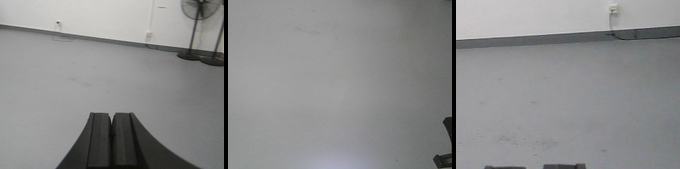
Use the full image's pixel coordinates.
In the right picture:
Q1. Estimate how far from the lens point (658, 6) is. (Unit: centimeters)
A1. The camera is 354.7 centimeters from point (658, 6).

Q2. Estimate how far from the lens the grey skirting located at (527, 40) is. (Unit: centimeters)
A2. The camera is 370.2 centimeters from the grey skirting located at (527, 40).

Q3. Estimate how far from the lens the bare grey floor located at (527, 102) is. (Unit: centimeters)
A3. The camera is 248.9 centimeters from the bare grey floor located at (527, 102).

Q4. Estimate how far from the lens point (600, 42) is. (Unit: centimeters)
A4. The camera is 363.1 centimeters from point (600, 42).

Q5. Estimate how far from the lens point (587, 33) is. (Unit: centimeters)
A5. The camera is 365.9 centimeters from point (587, 33).

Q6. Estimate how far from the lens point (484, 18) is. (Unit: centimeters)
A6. The camera is 364.5 centimeters from point (484, 18).

